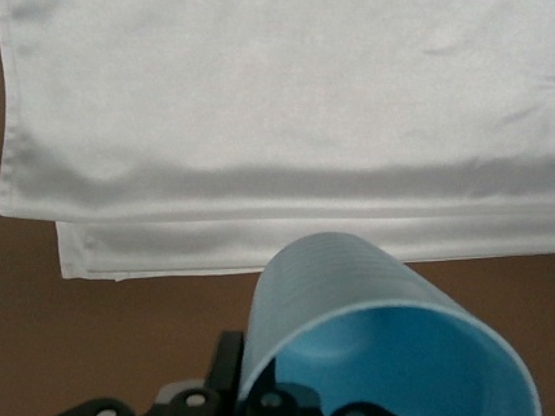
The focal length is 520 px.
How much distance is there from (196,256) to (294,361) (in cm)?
18.9

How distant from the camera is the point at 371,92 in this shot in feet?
1.16

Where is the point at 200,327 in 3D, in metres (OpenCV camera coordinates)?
(-0.060, 0.093, 0.406)

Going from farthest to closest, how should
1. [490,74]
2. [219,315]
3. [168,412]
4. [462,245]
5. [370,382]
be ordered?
[219,315] > [462,245] > [490,74] > [370,382] > [168,412]

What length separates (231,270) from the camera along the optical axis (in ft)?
1.28

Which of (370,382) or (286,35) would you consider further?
(286,35)

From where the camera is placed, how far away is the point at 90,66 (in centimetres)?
37.0

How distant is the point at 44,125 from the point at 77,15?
0.09 metres

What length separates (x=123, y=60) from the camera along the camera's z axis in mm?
367

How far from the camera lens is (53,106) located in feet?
1.24

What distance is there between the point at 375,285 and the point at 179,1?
293 mm

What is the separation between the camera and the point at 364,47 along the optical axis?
0.35m

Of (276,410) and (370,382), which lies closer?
(276,410)

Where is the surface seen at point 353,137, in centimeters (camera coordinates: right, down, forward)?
(5.3, -5.0, 35.8)

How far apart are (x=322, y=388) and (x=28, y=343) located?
31.8cm

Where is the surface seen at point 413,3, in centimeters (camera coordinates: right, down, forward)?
(9.2, -13.8, 33.9)

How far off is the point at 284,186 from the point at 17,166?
201 mm

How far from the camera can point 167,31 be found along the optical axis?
0.36m

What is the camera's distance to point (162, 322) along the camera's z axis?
1.340 feet

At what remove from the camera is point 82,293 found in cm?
41.1

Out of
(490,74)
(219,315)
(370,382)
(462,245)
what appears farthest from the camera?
(219,315)

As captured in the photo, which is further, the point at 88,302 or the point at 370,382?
the point at 88,302

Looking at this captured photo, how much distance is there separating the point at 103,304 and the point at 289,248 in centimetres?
26.1
